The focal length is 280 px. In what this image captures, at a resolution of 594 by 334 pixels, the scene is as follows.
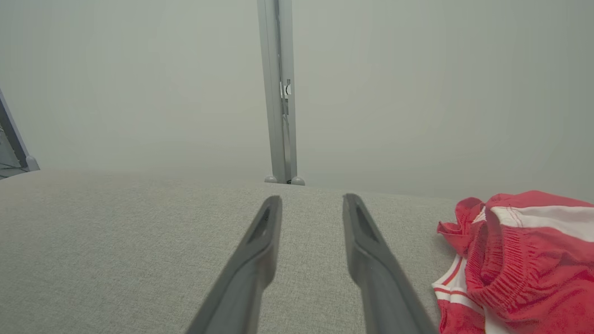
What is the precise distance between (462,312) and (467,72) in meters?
0.530

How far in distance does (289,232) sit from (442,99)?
1.588 ft

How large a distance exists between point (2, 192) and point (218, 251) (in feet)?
1.710

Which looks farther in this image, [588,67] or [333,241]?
[588,67]

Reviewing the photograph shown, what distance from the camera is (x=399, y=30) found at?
1.895 feet

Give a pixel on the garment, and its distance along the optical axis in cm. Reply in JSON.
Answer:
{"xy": [543, 268], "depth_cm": 20.4}

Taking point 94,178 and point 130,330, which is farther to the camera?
point 94,178

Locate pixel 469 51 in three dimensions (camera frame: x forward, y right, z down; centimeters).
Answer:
(55.3, 35.1, -23.6)

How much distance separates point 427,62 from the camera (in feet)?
1.909

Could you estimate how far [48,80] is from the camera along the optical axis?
0.852m

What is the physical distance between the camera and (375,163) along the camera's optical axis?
27.26 inches

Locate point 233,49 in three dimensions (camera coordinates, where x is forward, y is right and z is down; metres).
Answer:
(0.684, -0.154, -0.282)

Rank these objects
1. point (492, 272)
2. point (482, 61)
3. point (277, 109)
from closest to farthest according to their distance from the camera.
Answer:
point (492, 272), point (482, 61), point (277, 109)

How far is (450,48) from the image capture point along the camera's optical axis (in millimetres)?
561

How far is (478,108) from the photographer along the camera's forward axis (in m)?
0.582

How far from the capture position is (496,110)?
57.3 cm

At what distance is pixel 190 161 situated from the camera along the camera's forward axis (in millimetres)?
831

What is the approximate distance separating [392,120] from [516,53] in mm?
270
